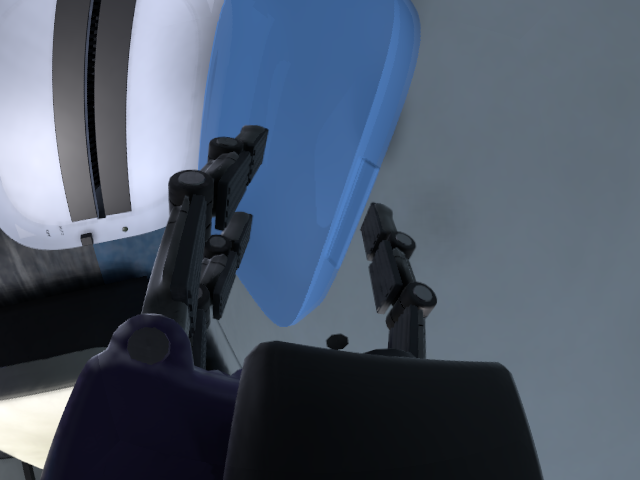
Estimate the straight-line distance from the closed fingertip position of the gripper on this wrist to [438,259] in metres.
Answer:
0.088

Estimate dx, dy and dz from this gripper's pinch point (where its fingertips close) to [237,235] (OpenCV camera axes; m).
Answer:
(-0.039, 0.008, 0.000)

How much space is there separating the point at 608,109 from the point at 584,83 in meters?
0.017

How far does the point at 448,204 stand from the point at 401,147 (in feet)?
0.167

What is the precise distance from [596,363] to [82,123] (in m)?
0.433

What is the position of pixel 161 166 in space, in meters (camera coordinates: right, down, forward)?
(-0.179, -0.083, 0.294)

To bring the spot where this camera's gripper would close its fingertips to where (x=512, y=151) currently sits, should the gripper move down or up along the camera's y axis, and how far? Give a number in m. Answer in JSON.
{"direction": "up", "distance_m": 0.036}

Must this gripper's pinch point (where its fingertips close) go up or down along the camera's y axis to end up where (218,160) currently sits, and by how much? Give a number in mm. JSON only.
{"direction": "up", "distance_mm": 19}

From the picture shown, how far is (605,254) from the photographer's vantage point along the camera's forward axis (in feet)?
0.312

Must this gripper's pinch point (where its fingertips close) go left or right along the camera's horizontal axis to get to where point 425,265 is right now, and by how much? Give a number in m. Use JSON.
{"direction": "right", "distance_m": 0.075}

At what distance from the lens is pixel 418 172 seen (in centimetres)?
18.1

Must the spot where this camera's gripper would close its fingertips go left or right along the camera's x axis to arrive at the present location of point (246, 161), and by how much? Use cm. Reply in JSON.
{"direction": "left", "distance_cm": 2.4}

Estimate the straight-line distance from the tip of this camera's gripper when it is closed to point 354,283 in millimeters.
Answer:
115

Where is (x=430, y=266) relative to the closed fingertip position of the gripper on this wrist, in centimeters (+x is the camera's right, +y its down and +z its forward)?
(7.8, 2.8, 3.3)

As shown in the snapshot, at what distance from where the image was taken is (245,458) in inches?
0.65

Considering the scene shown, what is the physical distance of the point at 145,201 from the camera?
1.009 feet

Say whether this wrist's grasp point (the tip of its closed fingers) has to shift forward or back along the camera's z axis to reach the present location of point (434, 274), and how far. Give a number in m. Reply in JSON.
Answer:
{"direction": "forward", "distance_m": 0.031}

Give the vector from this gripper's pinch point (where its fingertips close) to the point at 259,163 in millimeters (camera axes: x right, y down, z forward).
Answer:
(-26, -28, -11)

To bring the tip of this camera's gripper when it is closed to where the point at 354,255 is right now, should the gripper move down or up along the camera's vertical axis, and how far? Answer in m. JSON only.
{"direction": "down", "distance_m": 0.023}

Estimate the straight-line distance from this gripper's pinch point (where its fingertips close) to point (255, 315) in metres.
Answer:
0.350
